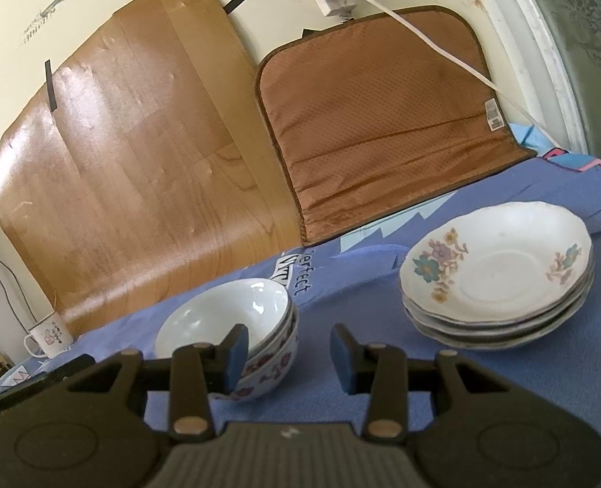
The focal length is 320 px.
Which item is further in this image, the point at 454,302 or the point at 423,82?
the point at 423,82

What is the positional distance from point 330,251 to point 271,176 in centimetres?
20.4

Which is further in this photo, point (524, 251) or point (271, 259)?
point (271, 259)

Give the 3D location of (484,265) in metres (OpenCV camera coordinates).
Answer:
(0.114, 0.013, 0.180)

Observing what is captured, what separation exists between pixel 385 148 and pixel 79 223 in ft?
2.04

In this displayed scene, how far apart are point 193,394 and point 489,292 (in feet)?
0.53

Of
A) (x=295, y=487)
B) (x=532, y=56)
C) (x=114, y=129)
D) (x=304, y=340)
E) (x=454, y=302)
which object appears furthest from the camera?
(x=114, y=129)

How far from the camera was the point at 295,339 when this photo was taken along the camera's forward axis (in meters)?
0.18

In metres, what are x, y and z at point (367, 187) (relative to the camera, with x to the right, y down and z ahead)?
(0.102, -0.086, 0.485)

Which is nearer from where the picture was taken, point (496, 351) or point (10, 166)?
point (496, 351)

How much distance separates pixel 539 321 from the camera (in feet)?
0.35

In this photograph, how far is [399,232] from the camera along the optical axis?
1.112 feet

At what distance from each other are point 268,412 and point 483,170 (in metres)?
0.37

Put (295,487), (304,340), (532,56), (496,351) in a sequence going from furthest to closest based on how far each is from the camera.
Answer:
(532,56), (304,340), (496,351), (295,487)

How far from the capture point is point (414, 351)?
16.6 cm

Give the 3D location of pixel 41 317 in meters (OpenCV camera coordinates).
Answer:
(-0.738, 0.205, 0.703)

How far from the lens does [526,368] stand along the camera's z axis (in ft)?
0.38

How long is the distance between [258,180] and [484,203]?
1.157 ft

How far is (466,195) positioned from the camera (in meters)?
0.34

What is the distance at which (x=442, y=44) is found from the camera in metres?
0.41

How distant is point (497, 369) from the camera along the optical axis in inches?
4.98

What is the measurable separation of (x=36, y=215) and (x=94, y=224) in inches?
7.51

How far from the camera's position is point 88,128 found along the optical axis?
512 mm
